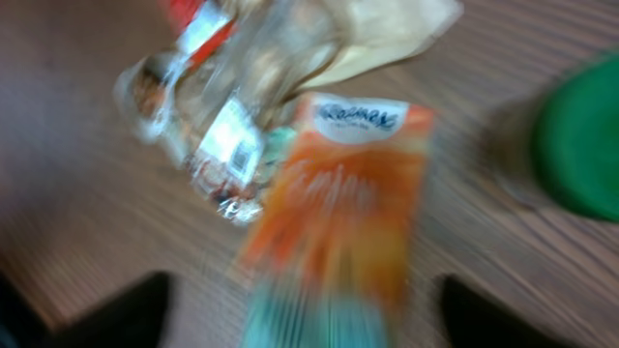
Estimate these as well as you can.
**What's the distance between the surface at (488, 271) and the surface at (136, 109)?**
26.0 cm.

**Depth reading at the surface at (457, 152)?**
19.9 cm.

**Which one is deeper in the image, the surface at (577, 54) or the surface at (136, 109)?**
The surface at (136, 109).

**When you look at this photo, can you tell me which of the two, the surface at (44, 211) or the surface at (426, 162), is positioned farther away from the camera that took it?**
The surface at (44, 211).

